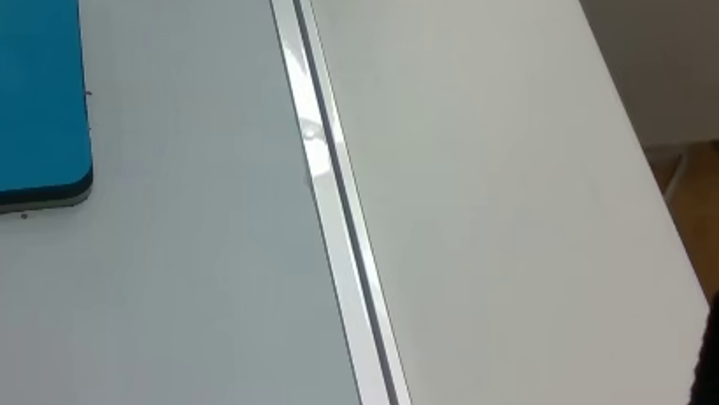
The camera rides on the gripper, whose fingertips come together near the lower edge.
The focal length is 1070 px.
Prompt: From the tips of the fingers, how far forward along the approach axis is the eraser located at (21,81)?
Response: 12.1 in

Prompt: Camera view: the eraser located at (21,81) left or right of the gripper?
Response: left

